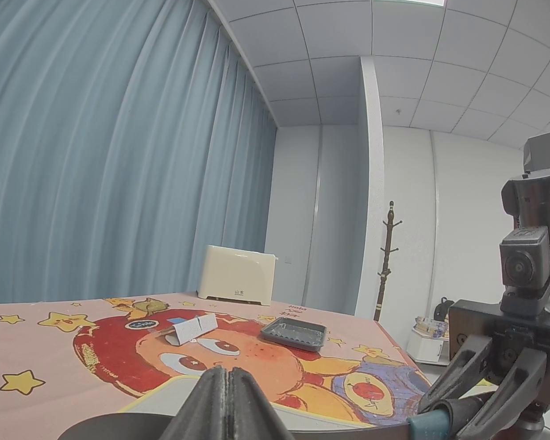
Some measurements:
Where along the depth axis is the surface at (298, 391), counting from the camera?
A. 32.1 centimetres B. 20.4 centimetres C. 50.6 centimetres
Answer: B. 20.4 centimetres
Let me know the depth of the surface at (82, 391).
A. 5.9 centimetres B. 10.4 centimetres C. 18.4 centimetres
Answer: B. 10.4 centimetres
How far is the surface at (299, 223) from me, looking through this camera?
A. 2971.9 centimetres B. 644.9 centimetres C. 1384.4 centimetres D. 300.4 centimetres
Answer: D. 300.4 centimetres
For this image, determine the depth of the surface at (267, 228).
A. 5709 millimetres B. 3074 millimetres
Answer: B. 3074 millimetres
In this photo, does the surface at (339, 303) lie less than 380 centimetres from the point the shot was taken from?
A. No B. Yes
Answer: B. Yes
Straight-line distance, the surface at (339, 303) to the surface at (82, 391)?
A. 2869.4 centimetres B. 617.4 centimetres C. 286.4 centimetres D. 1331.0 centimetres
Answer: C. 286.4 centimetres
